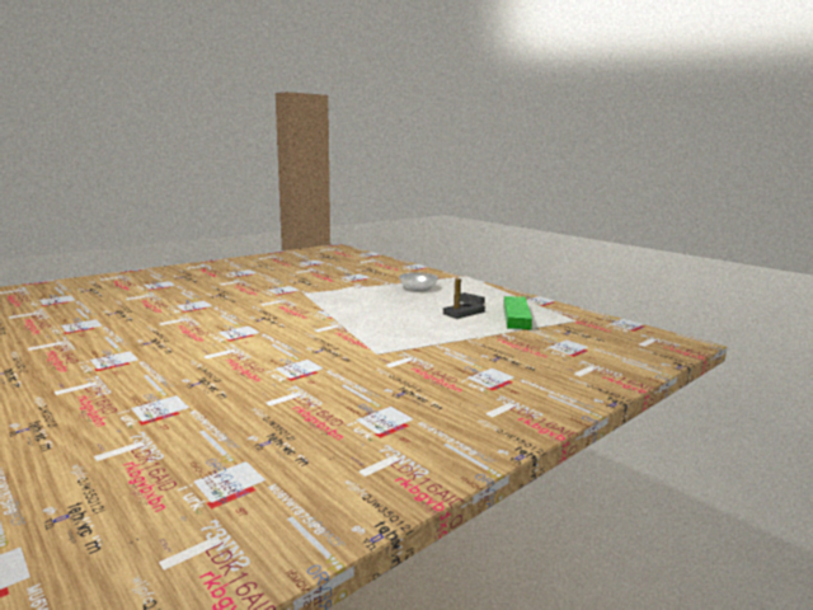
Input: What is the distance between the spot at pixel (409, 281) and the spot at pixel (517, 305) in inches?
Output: Roughly 9.6 inches.
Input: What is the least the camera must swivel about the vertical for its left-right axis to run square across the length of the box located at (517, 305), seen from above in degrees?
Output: Roughly 6 degrees.
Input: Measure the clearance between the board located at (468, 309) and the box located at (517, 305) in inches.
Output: Roughly 1.4 inches.
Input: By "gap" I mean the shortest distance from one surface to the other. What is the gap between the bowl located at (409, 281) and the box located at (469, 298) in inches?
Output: Roughly 2.9 inches.
